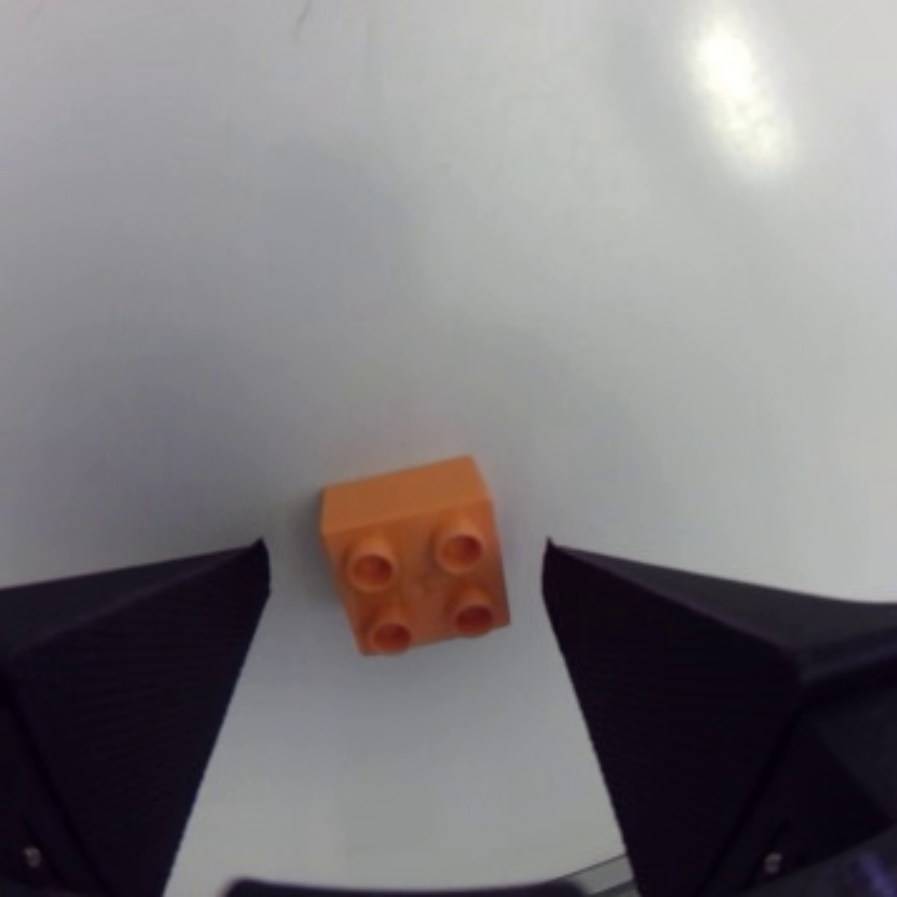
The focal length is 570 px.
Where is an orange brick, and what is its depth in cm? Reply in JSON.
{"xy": [415, 554], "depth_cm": 10.2}
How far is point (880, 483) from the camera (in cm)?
13.1
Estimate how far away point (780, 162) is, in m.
0.10
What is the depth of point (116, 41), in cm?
8.6
